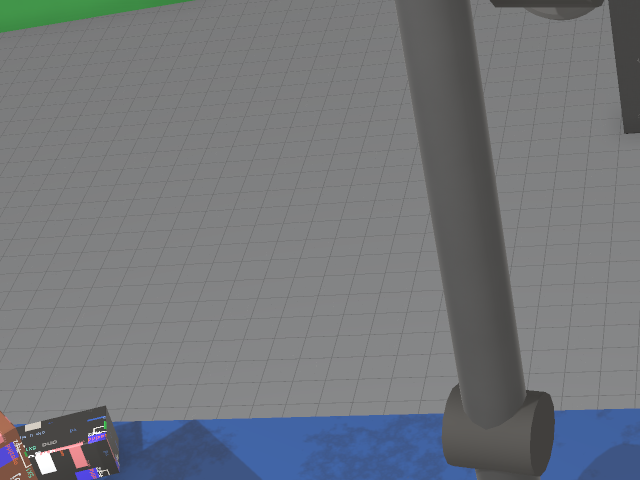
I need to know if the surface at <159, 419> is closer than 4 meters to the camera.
Yes.
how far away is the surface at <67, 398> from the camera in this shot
2.78 meters.
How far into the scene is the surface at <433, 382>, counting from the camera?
2.61 meters.
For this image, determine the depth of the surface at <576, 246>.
2.82 meters.
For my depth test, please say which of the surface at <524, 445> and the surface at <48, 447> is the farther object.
The surface at <48, 447>.
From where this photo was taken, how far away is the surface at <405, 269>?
2.87 meters.
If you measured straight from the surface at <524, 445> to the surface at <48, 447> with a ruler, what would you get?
0.45 meters.
